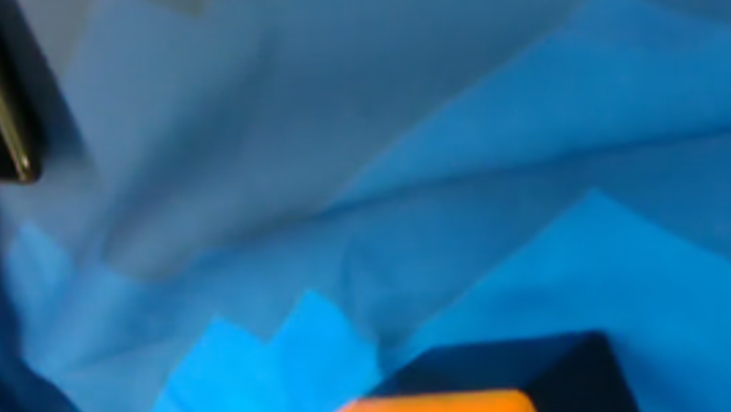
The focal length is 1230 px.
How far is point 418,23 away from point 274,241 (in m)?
0.136

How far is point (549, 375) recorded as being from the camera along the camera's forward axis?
0.980 ft

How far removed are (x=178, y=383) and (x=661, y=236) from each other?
270mm

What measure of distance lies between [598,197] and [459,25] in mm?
54

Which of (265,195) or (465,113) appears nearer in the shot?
(465,113)

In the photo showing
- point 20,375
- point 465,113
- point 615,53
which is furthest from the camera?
point 20,375

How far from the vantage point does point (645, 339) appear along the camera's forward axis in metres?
0.298

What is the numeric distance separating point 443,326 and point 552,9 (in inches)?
5.10

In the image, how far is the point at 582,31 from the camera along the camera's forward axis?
0.242 m

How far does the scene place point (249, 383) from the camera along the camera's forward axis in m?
0.460

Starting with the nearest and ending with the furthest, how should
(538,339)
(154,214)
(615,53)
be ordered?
(615,53) < (538,339) < (154,214)

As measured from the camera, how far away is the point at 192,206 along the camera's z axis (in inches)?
15.45

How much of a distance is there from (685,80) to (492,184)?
0.095 m

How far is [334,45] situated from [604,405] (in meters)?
0.113

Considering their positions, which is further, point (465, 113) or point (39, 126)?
point (39, 126)

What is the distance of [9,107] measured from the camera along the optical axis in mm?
471

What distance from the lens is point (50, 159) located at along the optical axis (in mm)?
493

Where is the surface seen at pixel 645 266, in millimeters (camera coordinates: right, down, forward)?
(66, 14, 287)

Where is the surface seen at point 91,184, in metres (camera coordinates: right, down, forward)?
(-0.102, -0.008, 0.474)

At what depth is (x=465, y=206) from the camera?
325 millimetres

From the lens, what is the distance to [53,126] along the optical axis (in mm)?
478

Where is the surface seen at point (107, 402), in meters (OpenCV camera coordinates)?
(-0.112, 0.086, 0.549)
